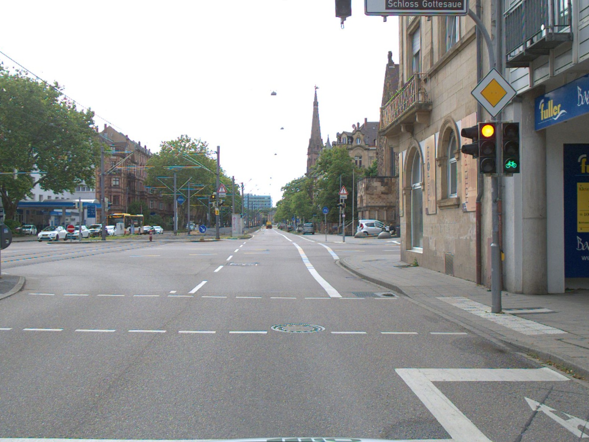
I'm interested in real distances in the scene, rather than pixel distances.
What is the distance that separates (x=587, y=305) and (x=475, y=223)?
4.08 m

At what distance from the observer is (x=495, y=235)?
13.0 m

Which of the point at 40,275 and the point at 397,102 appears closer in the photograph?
the point at 40,275

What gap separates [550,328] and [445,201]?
806 cm

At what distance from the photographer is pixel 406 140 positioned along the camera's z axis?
21.1 meters

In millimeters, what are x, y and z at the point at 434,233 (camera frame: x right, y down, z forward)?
(4151, 352, 17666)

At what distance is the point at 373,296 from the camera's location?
41.0 feet

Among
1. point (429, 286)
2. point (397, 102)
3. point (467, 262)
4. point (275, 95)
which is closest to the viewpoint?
point (429, 286)

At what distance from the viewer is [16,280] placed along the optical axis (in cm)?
1392

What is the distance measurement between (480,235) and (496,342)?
646cm

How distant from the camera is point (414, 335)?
7927mm

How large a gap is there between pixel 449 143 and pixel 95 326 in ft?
38.1

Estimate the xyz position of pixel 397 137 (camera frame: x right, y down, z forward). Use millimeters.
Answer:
(3859, -2971, 22358)

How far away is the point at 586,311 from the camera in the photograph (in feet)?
32.3

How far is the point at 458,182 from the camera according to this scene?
15.3 m

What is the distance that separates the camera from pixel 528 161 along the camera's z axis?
12.3 m

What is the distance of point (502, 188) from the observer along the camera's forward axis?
12.9m

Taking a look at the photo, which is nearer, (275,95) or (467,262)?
(467,262)

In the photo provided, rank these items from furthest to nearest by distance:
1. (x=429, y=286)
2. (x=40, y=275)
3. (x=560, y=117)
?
(x=40, y=275), (x=429, y=286), (x=560, y=117)

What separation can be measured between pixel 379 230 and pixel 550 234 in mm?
52117

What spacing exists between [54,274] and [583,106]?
45.0 feet

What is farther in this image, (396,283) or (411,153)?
(411,153)

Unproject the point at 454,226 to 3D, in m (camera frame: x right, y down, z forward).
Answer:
(4.23, 0.14, 15.78)
